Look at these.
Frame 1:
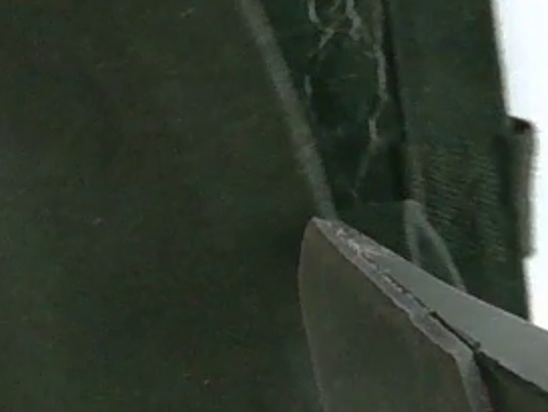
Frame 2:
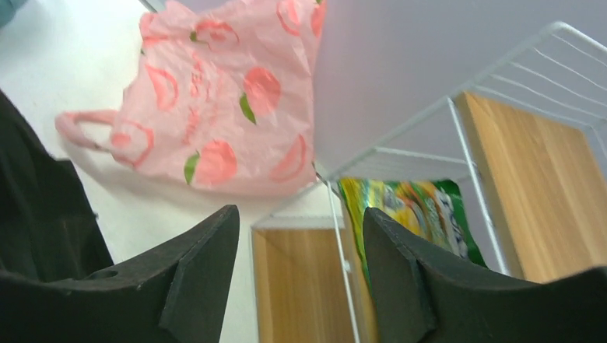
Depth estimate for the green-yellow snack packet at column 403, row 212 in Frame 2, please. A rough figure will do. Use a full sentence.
The estimated depth of the green-yellow snack packet at column 403, row 212 in Frame 2 from the camera is 36 cm.
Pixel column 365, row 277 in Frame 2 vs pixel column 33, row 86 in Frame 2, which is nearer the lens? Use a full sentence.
Out of pixel column 365, row 277 in Frame 2 and pixel column 33, row 86 in Frame 2, closest to the camera is pixel column 365, row 277 in Frame 2.
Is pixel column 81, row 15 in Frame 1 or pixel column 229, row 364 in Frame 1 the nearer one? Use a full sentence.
Checking pixel column 81, row 15 in Frame 1 against pixel column 229, row 364 in Frame 1, the one with less depth is pixel column 81, row 15 in Frame 1.
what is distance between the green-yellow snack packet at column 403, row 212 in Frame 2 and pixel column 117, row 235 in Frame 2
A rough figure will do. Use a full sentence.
The segment joining the green-yellow snack packet at column 403, row 212 in Frame 2 and pixel column 117, row 235 in Frame 2 has a length of 39 cm.
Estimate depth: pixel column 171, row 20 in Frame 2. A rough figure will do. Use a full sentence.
The distance between the lens and pixel column 171, row 20 in Frame 2 is 50 cm.
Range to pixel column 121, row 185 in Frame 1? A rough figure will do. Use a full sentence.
Relative to the camera, pixel column 121, row 185 in Frame 1 sits at a depth of 16 cm.
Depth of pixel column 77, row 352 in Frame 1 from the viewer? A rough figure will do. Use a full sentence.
Pixel column 77, row 352 in Frame 1 sits 19 cm from the camera.
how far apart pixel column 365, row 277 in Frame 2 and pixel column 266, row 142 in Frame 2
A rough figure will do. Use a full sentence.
The segment joining pixel column 365, row 277 in Frame 2 and pixel column 266, row 142 in Frame 2 has a length of 24 cm.
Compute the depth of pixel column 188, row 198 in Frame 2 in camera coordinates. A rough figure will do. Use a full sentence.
Measured from the camera, pixel column 188, row 198 in Frame 2 is 54 cm away.
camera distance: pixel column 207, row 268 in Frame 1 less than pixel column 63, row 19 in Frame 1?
nope
